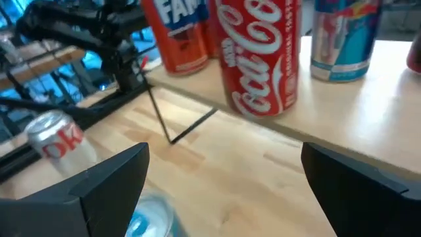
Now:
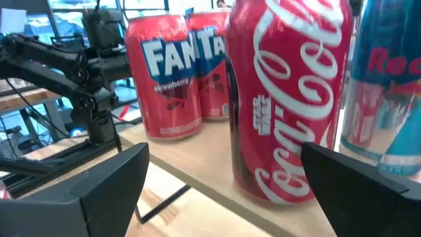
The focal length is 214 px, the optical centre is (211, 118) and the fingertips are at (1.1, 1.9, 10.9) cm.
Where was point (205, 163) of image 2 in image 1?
[212, 87]
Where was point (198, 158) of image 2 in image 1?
[207, 84]
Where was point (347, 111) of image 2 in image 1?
[313, 37]
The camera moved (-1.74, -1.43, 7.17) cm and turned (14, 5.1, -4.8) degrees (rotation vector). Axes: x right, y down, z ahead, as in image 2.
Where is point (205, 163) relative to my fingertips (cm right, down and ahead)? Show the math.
In image 1: (212, 87)
Lens distortion: small
Without the rotation = (212, 87) rotated by (-14, -5.1, 4.8) degrees = (193, 139)
Parallax in y = 139 − 163 = -24 px
Pixels from centre = 139 − 118 = 21 px
Depth = (focal length × move down − pixels from centre × move ahead) ÷ parallax = (214 × (-1.43) − 21 × 7.17) ÷ (-24) = (-306.02 − 150.57) ÷ (-24) = -456.59 ÷ (-24) = 19.0 cm
Right of the camera = (x − centre x) × depth ÷ focal length = (205 − 211) × 19.0 ÷ 214 = -0.5 cm
Down from the camera = (y − centre y) × depth ÷ focal length = (163 − 118) × 19.0 ÷ 214 = 4.0 cm
Offset = (right, down, depth) − fingertips = (-0.5, 4.0, 19.0) − (1.1, 1.9, 10.9) = (-1.6, 2.1, 8.1) cm
Between the fingers? no
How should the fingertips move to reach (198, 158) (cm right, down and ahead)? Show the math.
In image 1: (207, 84)
Lens distortion: small
Without the rotation = (207, 84) rotated by (-14, -5.1, 4.8) degrees = (189, 136)
Parallax in y = 136 − 158 = -22 px
Pixels from centre = 136 − 118 = 18 px
Depth = (focal length × move down − pixels from centre × move ahead) ÷ parallax = (214 × (-1.43) − 18 × 7.17) ÷ (-22) = (-306.02 − 129.06) ÷ (-22) = -435.08 ÷ (-22) = 19.8 cm
Right of the camera = (x − centre x) × depth ÷ focal length = (198 − 211) × 19.8 ÷ 214 = -1.2 cm
Down from the camera = (y − centre y) × depth ÷ focal length = (158 − 118) × 19.8 ÷ 214 = 3.7 cm
Offset = (right, down, depth) − fingertips = (-1.2, 3.7, 19.8) − (1.1, 1.9, 10.9) = (-2.3, 1.8, 8.9) cm
Between the fingers? no
